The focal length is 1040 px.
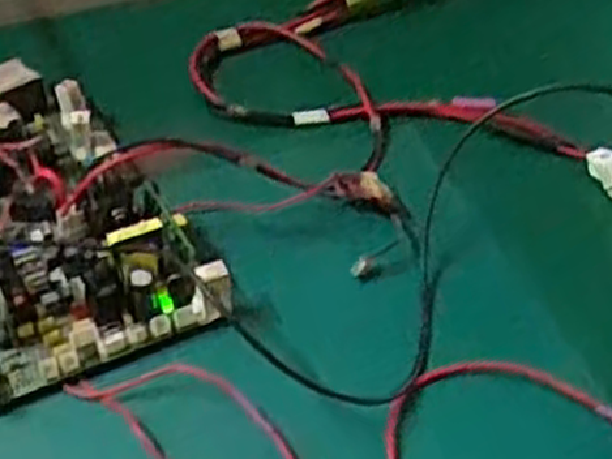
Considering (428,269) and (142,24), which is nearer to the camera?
(428,269)

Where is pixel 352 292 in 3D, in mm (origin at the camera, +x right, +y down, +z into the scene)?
(23, 31, 503)

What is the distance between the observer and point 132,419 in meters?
0.439

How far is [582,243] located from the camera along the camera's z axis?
546mm

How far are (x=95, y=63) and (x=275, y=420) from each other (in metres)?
0.289

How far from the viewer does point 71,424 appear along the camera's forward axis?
1.436 feet

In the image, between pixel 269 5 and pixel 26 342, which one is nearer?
pixel 26 342

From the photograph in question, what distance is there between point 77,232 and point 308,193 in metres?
0.118

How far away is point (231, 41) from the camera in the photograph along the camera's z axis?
0.639 metres

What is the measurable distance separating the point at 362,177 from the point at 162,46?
18.3 cm

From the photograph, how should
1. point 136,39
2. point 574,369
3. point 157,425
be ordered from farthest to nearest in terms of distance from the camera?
1. point 136,39
2. point 574,369
3. point 157,425

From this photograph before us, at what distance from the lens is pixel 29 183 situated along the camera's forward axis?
0.510 m

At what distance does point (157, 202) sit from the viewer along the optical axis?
0.499m

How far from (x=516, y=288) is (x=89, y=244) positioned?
209mm

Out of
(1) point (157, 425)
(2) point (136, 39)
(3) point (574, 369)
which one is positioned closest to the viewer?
(1) point (157, 425)

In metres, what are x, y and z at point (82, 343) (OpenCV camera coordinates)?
(-0.100, 0.051, 0.458)

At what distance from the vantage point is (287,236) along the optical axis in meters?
0.528

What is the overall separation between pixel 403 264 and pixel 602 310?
0.098m

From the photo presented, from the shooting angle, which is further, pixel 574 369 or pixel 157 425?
pixel 574 369

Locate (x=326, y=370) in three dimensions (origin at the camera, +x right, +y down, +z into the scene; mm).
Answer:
(9, 63, 464)

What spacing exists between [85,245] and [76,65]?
186 mm

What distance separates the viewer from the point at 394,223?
21.05 inches

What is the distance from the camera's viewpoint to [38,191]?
51.0cm
